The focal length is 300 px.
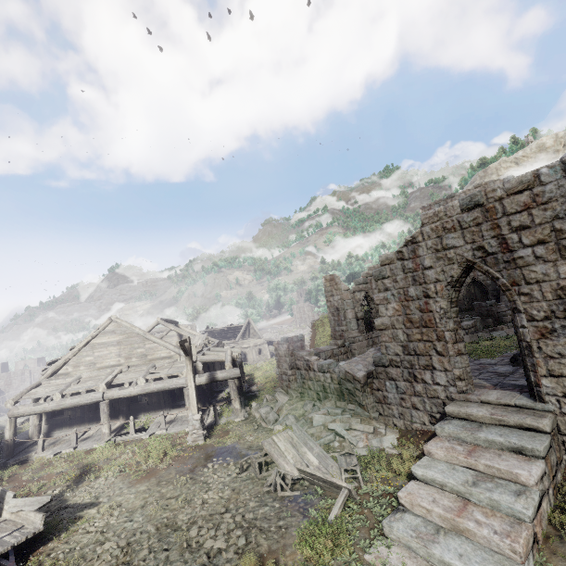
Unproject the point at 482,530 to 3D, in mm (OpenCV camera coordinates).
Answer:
(3791, 4720, 5654)

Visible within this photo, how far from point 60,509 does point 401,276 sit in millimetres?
13812

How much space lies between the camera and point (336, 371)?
13.6 metres

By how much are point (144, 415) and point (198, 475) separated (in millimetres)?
8620

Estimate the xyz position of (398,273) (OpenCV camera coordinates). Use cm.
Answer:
(416, -31, 1073)

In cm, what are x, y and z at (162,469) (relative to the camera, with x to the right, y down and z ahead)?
(-464, 719, 1128)

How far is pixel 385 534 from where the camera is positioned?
648 centimetres

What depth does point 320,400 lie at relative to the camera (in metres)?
14.4

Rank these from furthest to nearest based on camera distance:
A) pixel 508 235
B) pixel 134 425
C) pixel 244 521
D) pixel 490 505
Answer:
pixel 134 425 > pixel 508 235 > pixel 244 521 > pixel 490 505

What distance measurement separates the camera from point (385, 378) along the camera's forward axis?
11382 millimetres

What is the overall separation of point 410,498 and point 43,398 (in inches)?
679

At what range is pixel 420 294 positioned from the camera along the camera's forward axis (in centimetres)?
1014

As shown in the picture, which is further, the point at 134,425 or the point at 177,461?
the point at 134,425

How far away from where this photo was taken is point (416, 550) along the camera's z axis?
233 inches

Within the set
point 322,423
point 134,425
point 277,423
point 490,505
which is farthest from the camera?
point 134,425

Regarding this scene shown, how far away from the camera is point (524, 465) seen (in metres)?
6.53

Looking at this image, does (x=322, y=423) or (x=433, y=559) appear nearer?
(x=433, y=559)

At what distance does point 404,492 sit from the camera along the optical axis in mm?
7021

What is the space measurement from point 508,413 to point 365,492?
4333 mm

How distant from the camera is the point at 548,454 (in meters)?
6.87

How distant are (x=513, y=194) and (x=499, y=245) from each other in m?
1.35

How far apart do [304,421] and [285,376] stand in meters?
3.55

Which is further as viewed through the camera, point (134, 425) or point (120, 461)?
point (134, 425)
